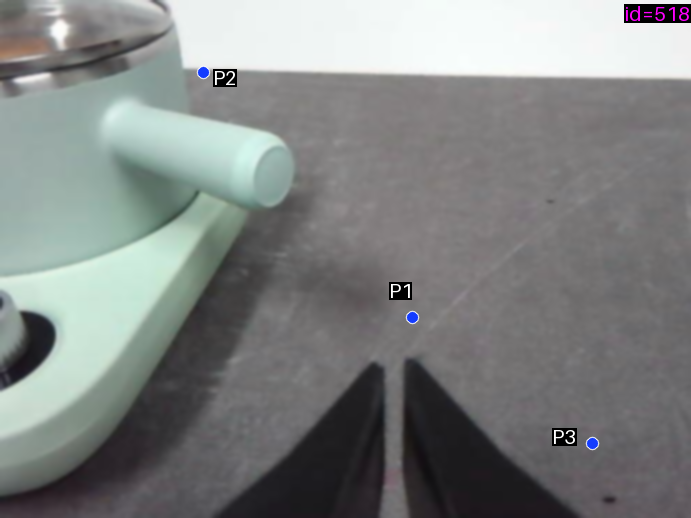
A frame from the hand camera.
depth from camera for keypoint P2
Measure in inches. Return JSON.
{"answer_in": 29.3}
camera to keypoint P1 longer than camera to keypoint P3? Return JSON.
{"answer": true}
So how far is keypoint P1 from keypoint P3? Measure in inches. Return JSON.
{"answer_in": 4.5}
